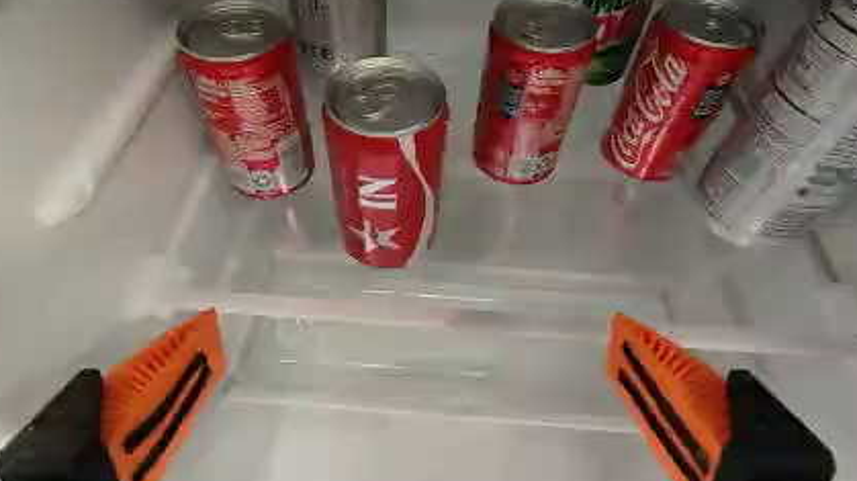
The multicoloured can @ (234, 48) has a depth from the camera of 235 millimeters.
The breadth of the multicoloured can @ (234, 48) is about 51 millimeters.
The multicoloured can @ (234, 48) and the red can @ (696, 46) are 235 millimeters apart.
